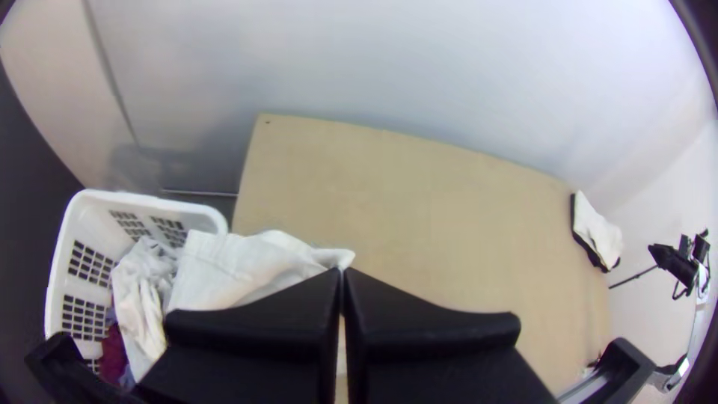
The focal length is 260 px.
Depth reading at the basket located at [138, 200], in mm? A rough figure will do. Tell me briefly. Maybe 373 mm.
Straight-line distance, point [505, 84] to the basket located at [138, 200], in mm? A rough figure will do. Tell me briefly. Roughly 805 mm in a straight line.
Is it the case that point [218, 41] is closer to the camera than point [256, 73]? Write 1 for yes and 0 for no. 1
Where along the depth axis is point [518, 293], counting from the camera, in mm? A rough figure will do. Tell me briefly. About 444 mm from the camera.
